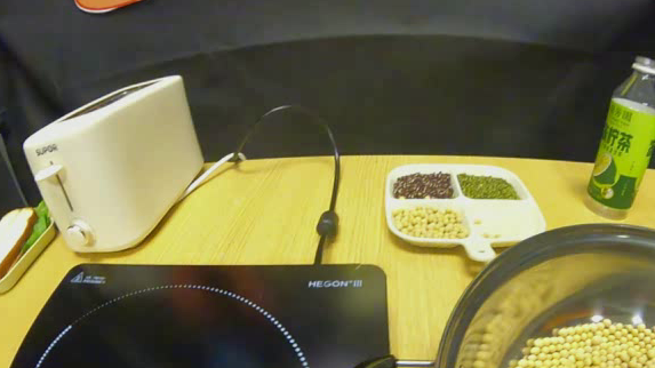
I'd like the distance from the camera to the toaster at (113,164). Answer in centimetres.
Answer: 32.1
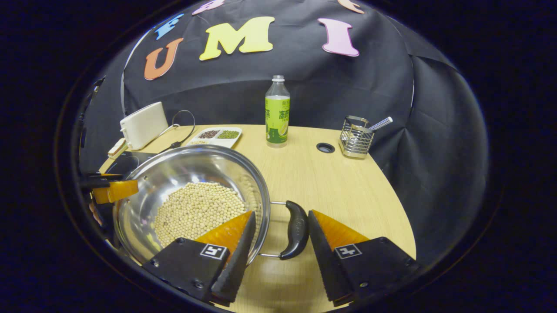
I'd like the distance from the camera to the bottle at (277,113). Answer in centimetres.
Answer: 32.6
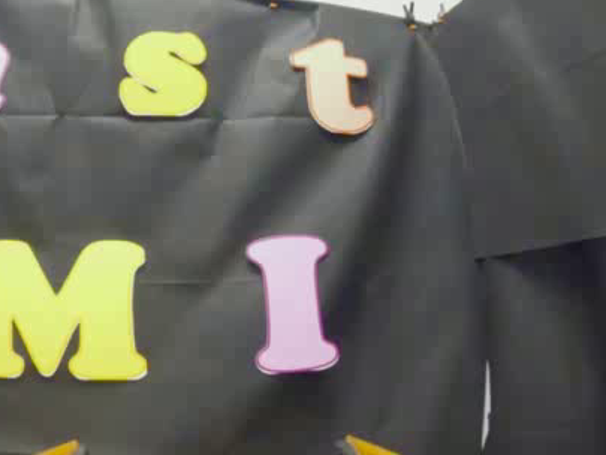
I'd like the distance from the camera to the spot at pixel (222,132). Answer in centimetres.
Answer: 100.9
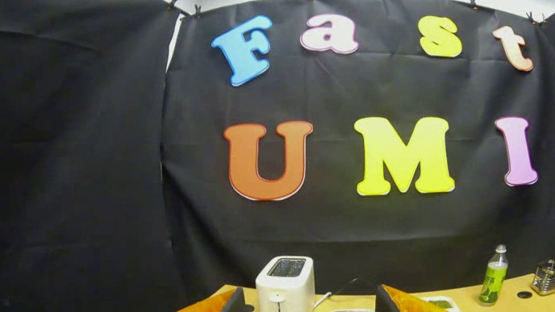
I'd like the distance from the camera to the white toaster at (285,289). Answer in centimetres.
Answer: 49.3
